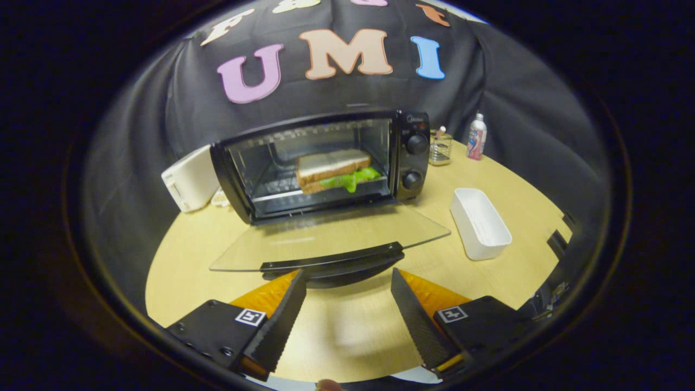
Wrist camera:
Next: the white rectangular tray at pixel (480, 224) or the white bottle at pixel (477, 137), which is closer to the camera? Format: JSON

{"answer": "white rectangular tray"}

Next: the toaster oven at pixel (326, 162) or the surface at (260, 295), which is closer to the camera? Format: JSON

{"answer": "surface at (260, 295)"}

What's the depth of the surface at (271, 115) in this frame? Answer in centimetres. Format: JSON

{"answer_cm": 57.8}

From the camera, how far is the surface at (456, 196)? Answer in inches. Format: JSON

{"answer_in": 11.0}

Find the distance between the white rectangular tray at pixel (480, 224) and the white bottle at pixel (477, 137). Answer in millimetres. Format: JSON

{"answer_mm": 430}

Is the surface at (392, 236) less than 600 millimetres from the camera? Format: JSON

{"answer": true}

